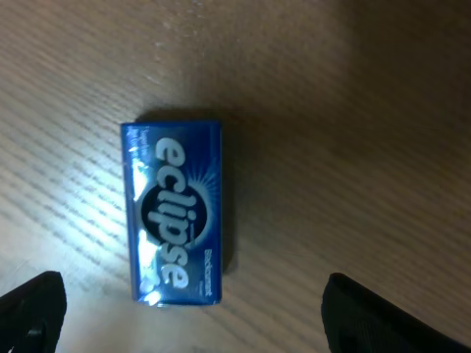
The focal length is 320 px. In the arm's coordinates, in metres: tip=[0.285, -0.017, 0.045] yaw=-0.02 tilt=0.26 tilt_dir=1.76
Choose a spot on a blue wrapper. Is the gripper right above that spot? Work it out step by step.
Blue wrapper: pixel (172, 150)
Where the gripper would land: (192, 247)
Offset right in the image ≈ -0.009 m
Offset up in the image ≈ 0.038 m
Image right, in the arm's axes = (cos(yaw), sin(yaw)) = (cos(-0.02), sin(-0.02)) = (1.000, -0.020)
Image up, in the arm's axes = (-sin(yaw), cos(yaw)) = (0.020, 1.000)
Move = offset right × image right + offset up × image up = -0.009 × (1.000, -0.020) + 0.038 × (0.020, 1.000) = (-0.008, 0.038) m
New position = tip + move = (0.285, -0.017) + (-0.008, 0.038) = (0.277, 0.021) m
Distance to move = √((-0.008)² + 0.038²) = 0.039 m
Lined up (within 0.02 m)? 0.039 ≥ 0.02, so no
